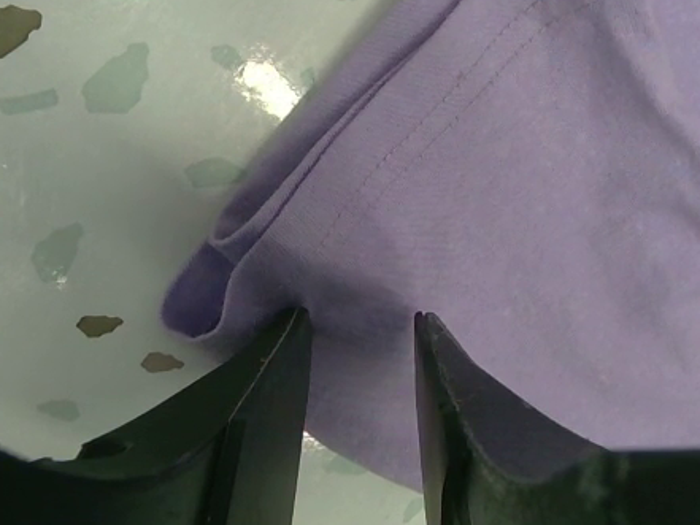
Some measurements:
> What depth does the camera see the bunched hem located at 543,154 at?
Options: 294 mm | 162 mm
162 mm
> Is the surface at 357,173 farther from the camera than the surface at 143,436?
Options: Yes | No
Yes
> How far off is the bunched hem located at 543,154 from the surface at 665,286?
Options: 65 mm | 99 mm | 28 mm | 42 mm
65 mm
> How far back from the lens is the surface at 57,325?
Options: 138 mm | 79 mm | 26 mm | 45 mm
138 mm
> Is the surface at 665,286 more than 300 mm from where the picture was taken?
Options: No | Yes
No
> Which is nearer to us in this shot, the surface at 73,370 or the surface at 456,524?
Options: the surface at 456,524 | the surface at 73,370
the surface at 456,524
